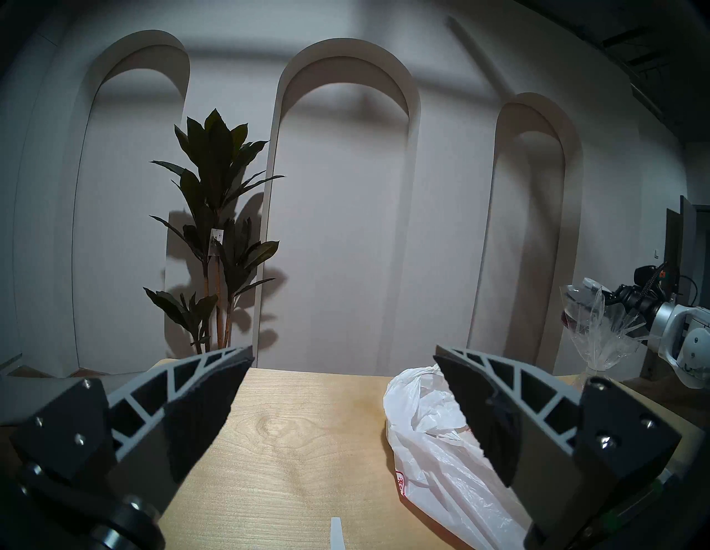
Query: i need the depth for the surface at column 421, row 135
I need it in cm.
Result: It's 147 centimeters away.
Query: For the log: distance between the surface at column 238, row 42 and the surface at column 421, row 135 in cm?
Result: My estimate is 115 centimeters.
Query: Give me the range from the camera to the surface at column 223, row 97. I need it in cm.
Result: About 130 centimeters from the camera.
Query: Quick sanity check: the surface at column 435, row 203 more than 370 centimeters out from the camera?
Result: no
